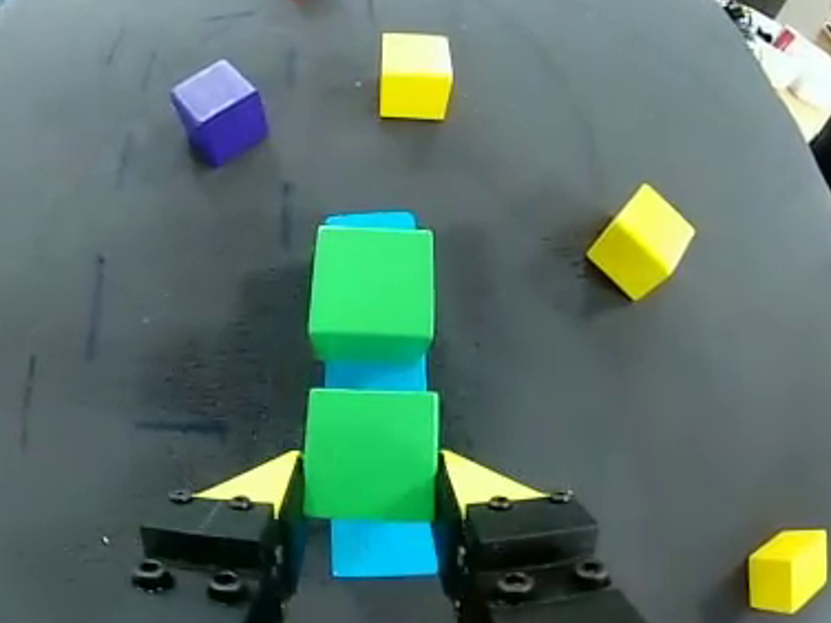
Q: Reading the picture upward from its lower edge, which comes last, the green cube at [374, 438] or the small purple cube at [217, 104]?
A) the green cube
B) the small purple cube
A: B) the small purple cube
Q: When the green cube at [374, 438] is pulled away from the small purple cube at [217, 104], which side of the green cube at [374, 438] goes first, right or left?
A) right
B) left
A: A) right
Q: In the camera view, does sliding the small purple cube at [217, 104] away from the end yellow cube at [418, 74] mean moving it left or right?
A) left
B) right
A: A) left
